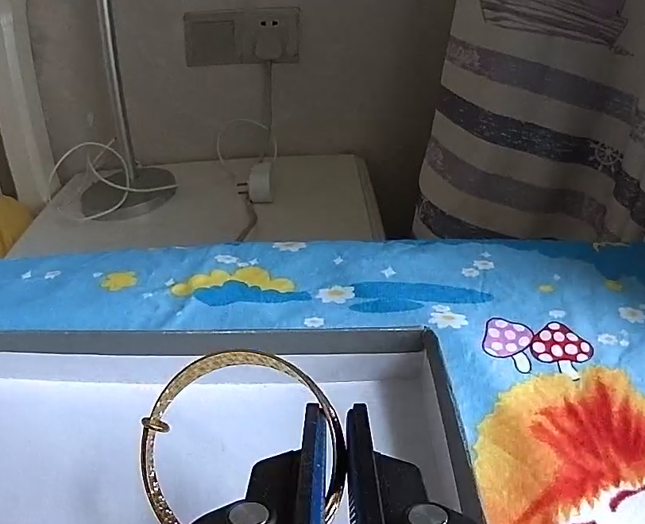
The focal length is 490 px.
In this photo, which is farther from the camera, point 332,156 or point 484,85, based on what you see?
point 332,156

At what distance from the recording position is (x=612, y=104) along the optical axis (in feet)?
1.319

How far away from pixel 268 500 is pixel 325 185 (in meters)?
0.633

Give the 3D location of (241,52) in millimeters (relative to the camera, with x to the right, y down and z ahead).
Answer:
(-123, -322, 696)

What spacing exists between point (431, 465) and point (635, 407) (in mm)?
115

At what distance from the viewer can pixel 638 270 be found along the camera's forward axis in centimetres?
29.2

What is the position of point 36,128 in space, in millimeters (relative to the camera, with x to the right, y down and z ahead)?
(-470, -229, 688)

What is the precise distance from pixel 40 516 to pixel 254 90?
685 mm

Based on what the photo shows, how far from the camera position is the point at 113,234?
1.984 feet

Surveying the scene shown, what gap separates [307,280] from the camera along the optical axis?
27.8cm

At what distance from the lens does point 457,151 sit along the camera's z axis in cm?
49.4

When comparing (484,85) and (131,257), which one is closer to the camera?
(131,257)

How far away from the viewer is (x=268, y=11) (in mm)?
663

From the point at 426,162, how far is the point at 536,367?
37.3cm

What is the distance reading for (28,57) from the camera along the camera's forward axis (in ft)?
2.094

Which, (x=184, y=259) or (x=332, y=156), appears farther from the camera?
(x=332, y=156)

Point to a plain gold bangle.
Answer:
(214, 378)

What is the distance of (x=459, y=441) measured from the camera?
0.517 feet
